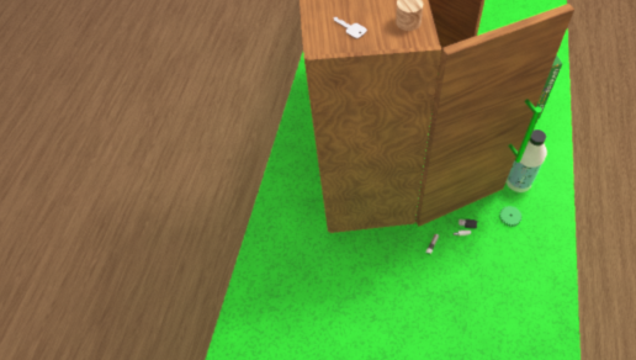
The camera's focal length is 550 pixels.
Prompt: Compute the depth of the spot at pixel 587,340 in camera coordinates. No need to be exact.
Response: About 1584 mm

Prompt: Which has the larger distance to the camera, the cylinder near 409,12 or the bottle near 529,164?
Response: The bottle

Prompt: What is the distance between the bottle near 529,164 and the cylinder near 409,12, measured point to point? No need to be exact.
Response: About 490 mm

